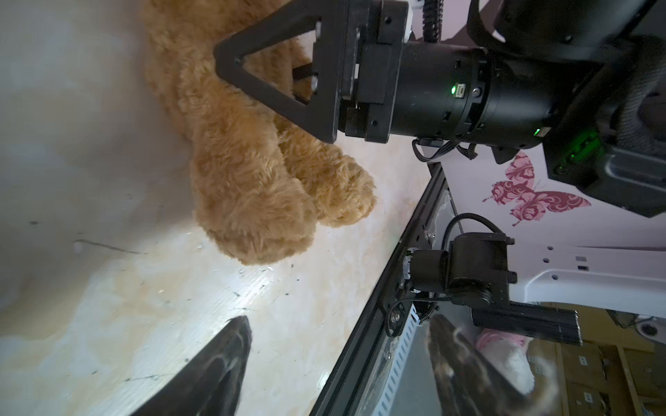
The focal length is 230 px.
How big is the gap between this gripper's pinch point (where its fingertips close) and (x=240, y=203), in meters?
0.079

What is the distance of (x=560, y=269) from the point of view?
0.866 ft

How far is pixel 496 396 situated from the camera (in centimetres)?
5.8

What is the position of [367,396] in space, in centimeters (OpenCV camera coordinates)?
(3.9, 23.4, 29.3)

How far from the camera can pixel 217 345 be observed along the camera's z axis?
0.248ft

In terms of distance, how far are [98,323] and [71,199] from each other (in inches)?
2.76

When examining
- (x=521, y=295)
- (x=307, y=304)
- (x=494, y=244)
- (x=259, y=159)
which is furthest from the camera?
(x=494, y=244)

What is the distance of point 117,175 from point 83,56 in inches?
2.86

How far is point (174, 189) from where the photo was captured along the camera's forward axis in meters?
0.175

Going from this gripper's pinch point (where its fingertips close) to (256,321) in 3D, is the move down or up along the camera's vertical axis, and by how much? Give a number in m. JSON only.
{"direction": "down", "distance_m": 0.052}

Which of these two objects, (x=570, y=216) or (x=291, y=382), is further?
(x=570, y=216)

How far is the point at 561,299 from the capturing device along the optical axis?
0.877 ft

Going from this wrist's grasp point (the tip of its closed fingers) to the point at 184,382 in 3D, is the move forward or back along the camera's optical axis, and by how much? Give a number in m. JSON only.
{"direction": "back", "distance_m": 0.032}

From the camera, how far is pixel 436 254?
0.369 metres

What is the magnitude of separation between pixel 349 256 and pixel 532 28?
0.258m

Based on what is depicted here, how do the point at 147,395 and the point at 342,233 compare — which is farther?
the point at 342,233

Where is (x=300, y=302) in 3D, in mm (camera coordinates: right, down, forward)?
(-37, 102, 243)

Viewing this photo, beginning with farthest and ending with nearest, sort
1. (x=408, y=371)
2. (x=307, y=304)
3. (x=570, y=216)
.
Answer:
(x=570, y=216)
(x=408, y=371)
(x=307, y=304)

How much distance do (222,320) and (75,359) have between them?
0.079 metres

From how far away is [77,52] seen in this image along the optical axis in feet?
0.480

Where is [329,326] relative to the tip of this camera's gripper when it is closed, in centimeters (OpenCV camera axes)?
(-0.8, 8.7, 17.3)

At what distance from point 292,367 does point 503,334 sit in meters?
0.609

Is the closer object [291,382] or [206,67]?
[206,67]

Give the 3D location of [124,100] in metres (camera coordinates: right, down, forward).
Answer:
(-0.147, -0.063, 0.160)

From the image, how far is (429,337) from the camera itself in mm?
93

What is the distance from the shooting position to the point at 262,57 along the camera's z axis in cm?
13.8

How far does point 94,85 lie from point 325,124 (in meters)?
0.159
